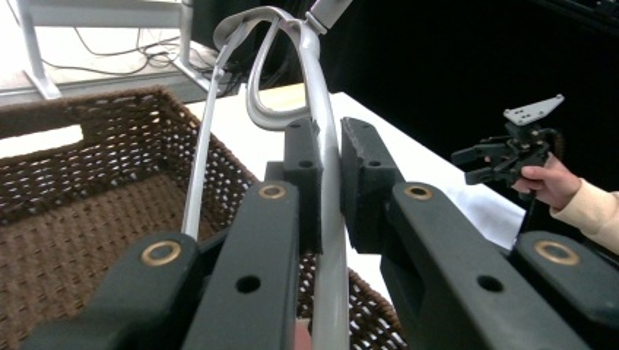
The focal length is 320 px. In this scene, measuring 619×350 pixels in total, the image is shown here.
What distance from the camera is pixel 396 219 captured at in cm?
7.6

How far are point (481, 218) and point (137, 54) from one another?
2222 millimetres

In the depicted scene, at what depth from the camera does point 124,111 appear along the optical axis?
34.5cm

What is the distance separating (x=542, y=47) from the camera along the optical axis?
1.119m

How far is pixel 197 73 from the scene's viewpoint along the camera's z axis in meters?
2.049

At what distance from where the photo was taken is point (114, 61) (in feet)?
6.225

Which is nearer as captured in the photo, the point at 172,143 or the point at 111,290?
the point at 111,290

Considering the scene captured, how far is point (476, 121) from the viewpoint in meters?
1.323

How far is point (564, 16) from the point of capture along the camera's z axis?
41.91 inches

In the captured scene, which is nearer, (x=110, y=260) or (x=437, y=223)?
(x=437, y=223)

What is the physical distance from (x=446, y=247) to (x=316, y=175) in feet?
0.125

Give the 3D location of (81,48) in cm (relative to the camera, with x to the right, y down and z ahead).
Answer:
(-136.7, -75.7, 187.8)

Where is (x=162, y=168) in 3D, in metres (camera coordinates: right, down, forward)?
(-0.196, -0.009, 0.422)

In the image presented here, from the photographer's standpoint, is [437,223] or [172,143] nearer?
[437,223]

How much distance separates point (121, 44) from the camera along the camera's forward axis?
204.8 centimetres

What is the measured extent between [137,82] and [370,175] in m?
2.072

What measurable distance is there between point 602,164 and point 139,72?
2263 millimetres

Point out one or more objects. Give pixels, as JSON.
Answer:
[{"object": "grey clothes hanger", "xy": [321, 94]}]
